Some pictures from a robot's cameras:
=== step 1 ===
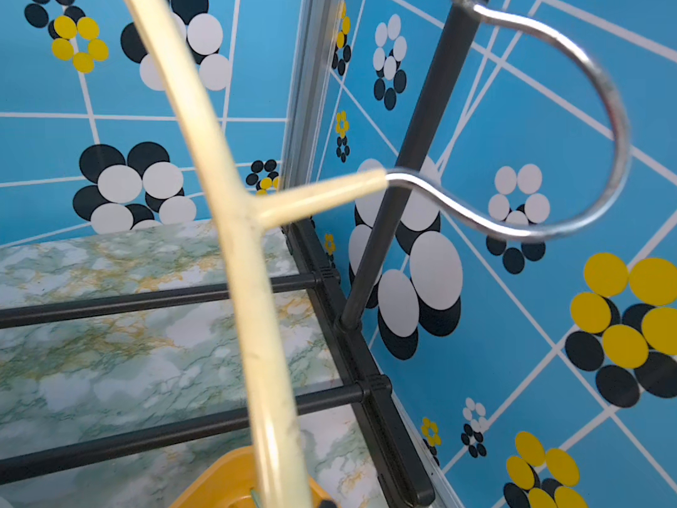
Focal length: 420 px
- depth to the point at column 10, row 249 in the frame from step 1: 50.0 cm
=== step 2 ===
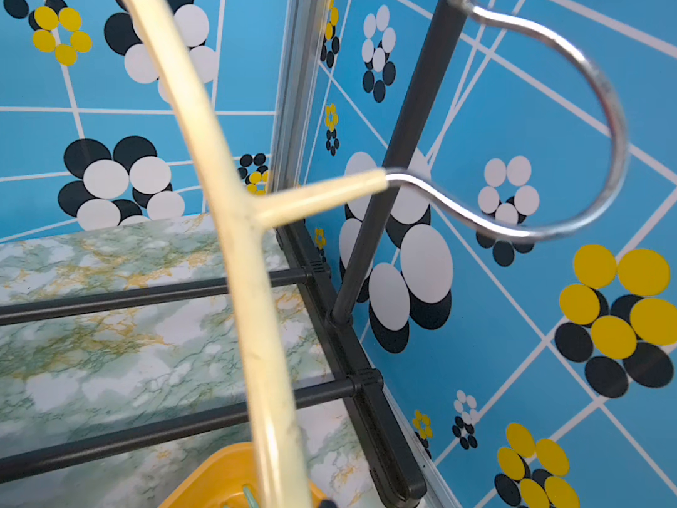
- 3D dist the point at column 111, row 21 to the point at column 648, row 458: 59.9 cm
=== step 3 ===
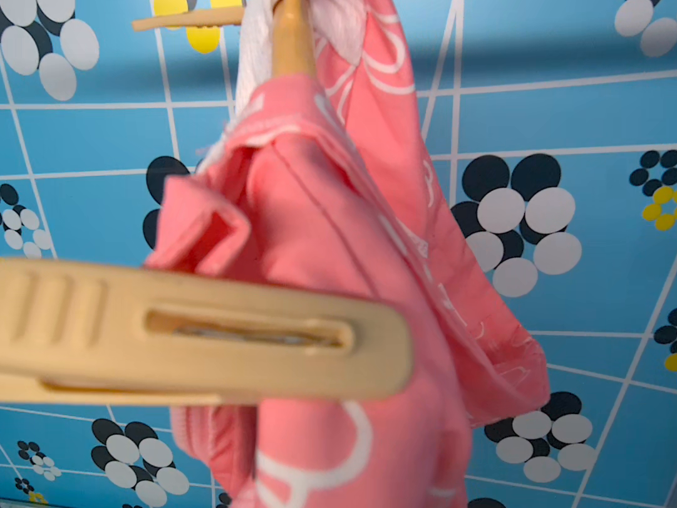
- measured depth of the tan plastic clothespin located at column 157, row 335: 4.8 cm
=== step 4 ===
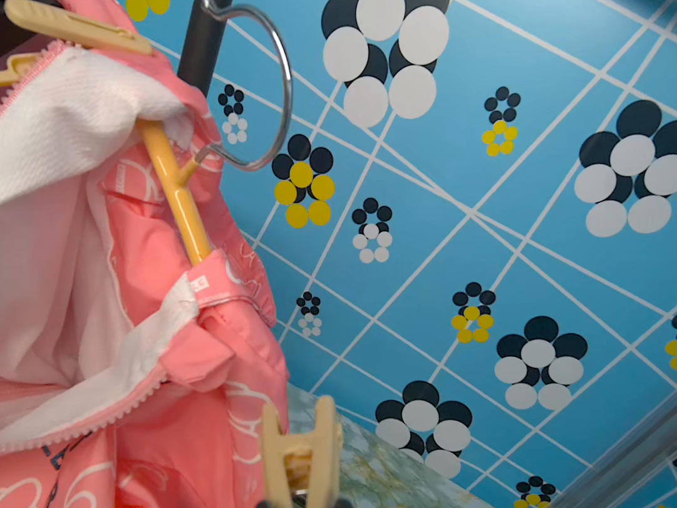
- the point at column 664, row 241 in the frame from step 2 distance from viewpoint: 27.8 cm
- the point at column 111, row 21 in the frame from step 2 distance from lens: 44.6 cm
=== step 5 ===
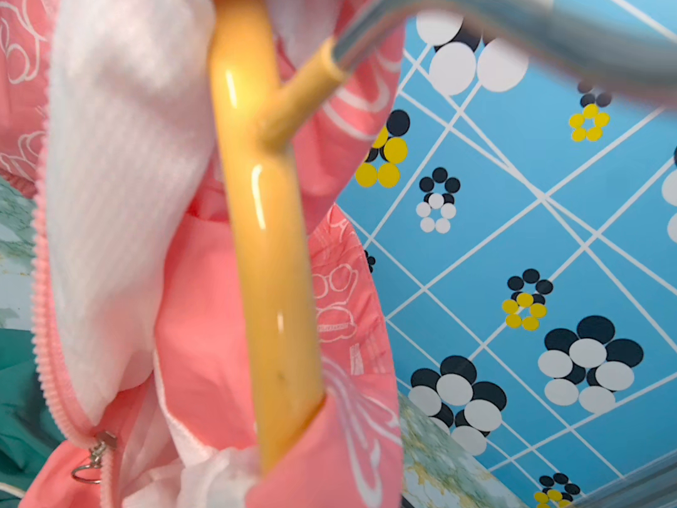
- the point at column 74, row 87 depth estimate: 6.8 cm
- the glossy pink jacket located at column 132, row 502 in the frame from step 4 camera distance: 16.8 cm
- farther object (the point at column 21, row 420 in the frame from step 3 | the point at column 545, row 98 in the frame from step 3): the point at column 21, row 420 in the frame from step 3
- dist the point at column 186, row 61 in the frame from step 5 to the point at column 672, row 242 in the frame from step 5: 61.1 cm
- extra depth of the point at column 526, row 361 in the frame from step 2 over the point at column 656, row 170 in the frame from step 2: 9.2 cm
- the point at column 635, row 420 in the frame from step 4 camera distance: 61.6 cm
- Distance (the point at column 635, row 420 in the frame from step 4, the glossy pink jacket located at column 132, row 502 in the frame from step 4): 67.7 cm
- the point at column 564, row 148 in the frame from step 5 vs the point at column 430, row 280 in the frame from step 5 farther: the point at column 430, row 280 in the frame from step 5
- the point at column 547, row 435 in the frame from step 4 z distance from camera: 64.5 cm
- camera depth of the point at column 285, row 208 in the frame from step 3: 6.4 cm
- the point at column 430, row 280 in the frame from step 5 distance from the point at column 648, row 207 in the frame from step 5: 25.9 cm
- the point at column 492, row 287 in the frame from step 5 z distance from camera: 61.8 cm
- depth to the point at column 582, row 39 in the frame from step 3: 37.4 cm
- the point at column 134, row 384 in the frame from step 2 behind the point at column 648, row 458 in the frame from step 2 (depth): 11.5 cm
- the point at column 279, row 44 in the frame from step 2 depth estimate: 56.1 cm
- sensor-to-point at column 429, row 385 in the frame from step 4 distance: 65.2 cm
